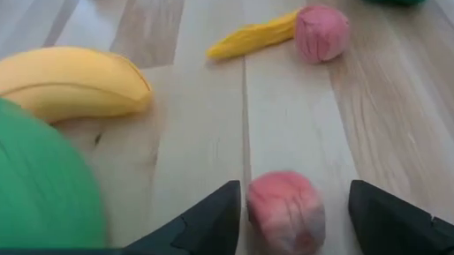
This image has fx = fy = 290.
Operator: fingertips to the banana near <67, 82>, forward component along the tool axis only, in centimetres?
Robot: 3.6
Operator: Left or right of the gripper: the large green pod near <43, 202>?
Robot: left
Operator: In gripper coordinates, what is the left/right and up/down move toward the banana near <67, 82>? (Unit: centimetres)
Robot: 10.4 to the left, then 3.5 up
